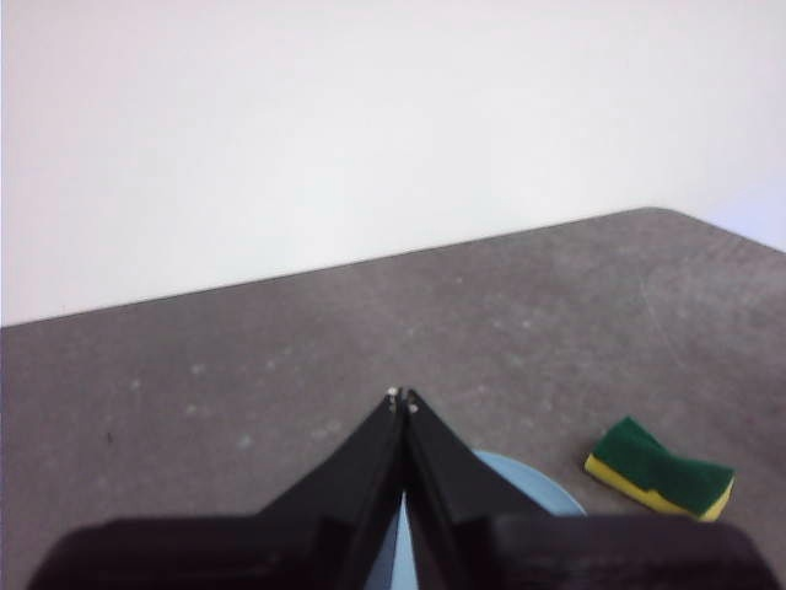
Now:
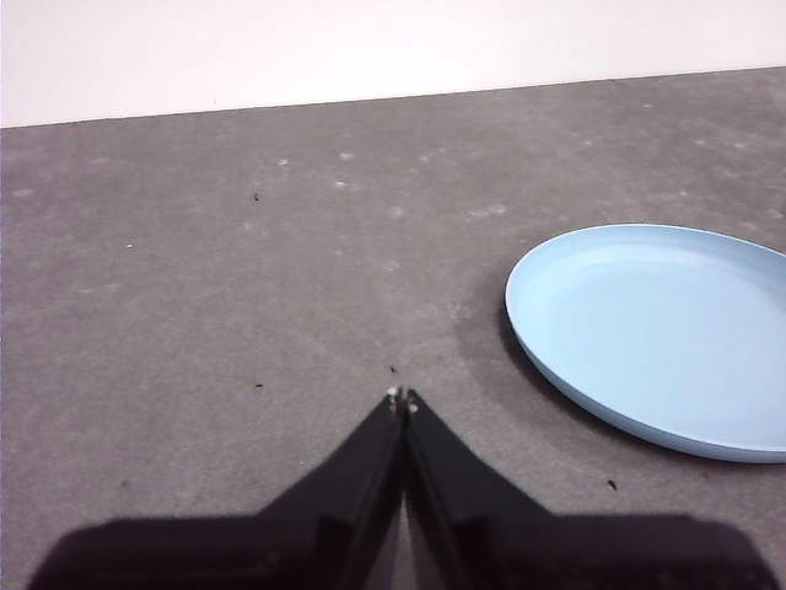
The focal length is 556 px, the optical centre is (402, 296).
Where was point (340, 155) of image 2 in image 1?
[192, 368]
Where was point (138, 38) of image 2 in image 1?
out of view
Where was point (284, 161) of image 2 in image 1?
[136, 383]
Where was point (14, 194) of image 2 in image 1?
out of view
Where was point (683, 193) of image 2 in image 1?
[481, 388]
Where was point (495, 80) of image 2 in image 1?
[334, 258]
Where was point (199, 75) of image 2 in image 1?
[46, 287]
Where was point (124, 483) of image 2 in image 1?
out of view
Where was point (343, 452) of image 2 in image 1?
on the gripper
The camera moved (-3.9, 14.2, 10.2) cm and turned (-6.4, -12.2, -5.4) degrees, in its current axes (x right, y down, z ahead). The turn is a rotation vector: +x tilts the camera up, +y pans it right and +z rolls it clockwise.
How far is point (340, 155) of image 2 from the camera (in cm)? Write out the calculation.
In image 1: (192, 368)
Lens distortion: small
Without the rotation = (192, 368) rotated by (6.4, 12.2, 5.4) degrees = (317, 290)
Disparity in y = 290 - 155 = 135 px
Pixels from centre = 290 - 296 = -6 px
Depth = (focal length × move down - pixels from centre × move ahead) / disparity = (556 × 14.2 - (-6) × 10.2) / 135 = (7895.2 - (-61.2)) / 135 = 7956.4 / 135 = 58.9 cm
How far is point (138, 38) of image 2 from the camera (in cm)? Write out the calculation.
In image 1: out of view, so can't triangulate
Depth ≈ 66.3 cm
